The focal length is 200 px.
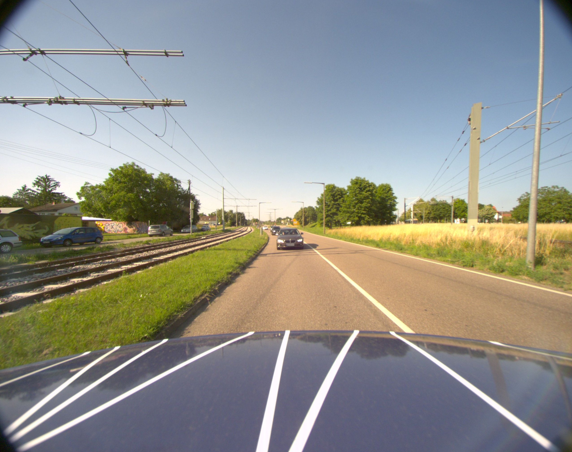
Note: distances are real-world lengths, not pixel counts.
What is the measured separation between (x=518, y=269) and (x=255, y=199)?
4501cm

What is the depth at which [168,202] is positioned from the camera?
40.2 m

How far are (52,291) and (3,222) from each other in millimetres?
24525

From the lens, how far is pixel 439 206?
73.6 metres

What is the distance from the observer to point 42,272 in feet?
26.4

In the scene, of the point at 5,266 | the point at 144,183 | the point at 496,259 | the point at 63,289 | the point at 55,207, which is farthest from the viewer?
the point at 55,207

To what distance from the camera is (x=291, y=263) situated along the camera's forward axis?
9221 millimetres

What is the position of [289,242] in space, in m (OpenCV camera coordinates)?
(0.25, 1.03, 12.85)

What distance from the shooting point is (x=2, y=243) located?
1203cm

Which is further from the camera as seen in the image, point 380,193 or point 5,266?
point 380,193

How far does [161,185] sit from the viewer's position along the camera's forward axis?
4000 cm

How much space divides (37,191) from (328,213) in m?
112

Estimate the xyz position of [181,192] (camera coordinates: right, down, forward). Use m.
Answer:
(-21.48, -6.84, 42.30)

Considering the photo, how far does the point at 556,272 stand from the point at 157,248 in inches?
789

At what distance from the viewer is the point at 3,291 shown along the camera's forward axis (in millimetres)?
5516

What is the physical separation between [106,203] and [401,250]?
143ft

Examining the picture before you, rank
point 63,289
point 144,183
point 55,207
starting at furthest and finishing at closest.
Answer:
point 55,207, point 144,183, point 63,289

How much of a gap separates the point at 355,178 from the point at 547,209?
55.7m

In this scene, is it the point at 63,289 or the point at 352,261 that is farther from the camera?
the point at 352,261

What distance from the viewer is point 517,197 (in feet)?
200

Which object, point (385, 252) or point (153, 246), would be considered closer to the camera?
point (385, 252)

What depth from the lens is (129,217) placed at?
41.5 m

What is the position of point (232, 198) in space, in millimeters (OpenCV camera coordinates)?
(-12119, -6202, 46989)
